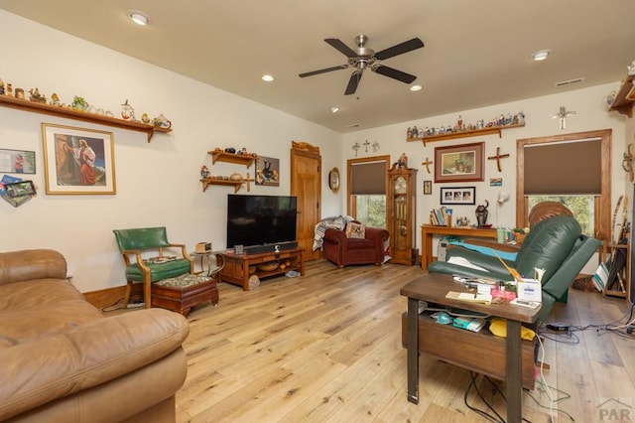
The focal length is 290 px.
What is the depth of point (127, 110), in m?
3.207
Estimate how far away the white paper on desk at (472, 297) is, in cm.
148.6
